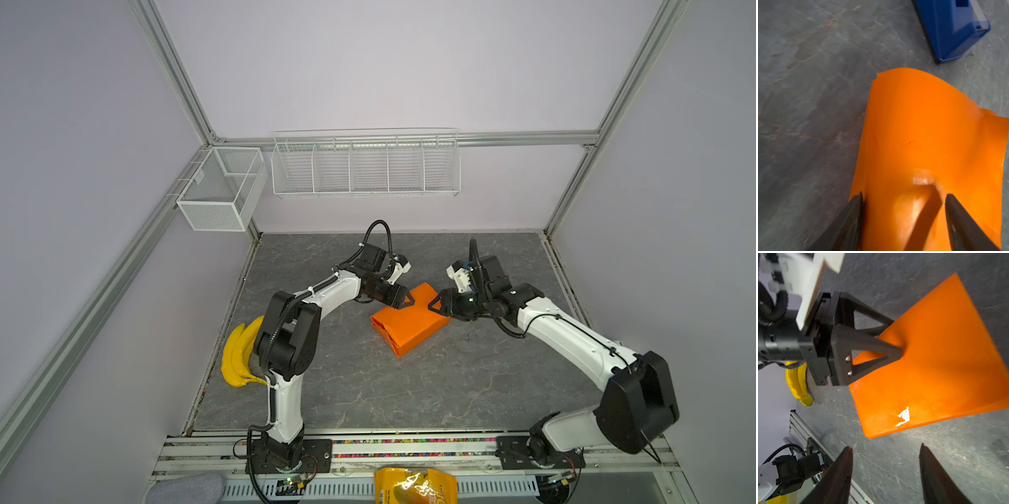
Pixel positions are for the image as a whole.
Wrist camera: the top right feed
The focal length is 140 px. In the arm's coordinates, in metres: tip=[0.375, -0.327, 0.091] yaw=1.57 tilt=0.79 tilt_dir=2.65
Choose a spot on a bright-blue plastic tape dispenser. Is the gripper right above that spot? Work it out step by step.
Bright-blue plastic tape dispenser: pixel (952, 28)
Going straight down, the gripper lands at: (899, 205)
Offset right in the image ≈ 0.091 m
Offset up in the image ≈ 0.187 m
Image right, in the arm's axes = (cos(yaw), sin(yaw)) = (cos(1.57), sin(1.57)) = (0.001, 1.000)
Image up, in the arm's axes = (-sin(yaw), cos(yaw)) = (-1.000, 0.001)
Move = offset right × image right + offset up × image up = 0.091 × (0.001, 1.000) + 0.187 × (-1.000, 0.001) = (-0.187, 0.091) m
Goal = tip + move = (0.375, -0.327) + (-0.187, 0.091) = (0.188, -0.236) m
Distance to move = √((-0.187)² + 0.091²) = 0.208 m
Lined up (within 0.02 m)? 0.208 ≥ 0.02, so no
